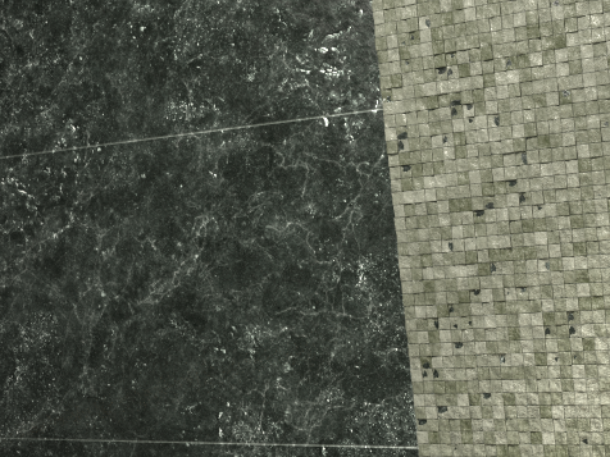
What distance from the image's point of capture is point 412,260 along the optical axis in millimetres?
1790

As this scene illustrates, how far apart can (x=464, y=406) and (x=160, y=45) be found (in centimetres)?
84

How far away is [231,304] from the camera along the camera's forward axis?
6.64 ft

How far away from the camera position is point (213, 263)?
2.04 metres

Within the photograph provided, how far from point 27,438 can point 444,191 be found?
1.07 meters

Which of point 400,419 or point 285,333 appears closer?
point 400,419

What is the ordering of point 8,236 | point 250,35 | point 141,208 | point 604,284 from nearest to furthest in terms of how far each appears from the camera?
point 604,284, point 250,35, point 141,208, point 8,236

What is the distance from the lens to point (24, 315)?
2331mm

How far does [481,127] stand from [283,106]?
375 millimetres

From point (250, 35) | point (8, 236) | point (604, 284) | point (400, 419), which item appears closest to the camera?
point (604, 284)

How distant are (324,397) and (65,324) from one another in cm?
60

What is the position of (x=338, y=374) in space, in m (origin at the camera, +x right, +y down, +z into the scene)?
(0.06, 0.24, 1.90)

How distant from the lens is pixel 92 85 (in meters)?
2.18

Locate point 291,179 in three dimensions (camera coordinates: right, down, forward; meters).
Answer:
(-0.02, -0.08, 1.93)

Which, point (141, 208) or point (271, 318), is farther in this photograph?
point (141, 208)

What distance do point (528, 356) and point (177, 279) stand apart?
700mm

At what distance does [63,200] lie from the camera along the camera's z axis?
2246 mm

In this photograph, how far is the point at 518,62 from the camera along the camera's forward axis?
166 centimetres

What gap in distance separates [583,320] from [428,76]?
452mm

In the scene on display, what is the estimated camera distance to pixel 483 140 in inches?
66.9

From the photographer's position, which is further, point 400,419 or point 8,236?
point 8,236

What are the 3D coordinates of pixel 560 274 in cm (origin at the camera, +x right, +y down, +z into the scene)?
(38, 7, 164)

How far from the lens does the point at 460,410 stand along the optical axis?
1.75 metres
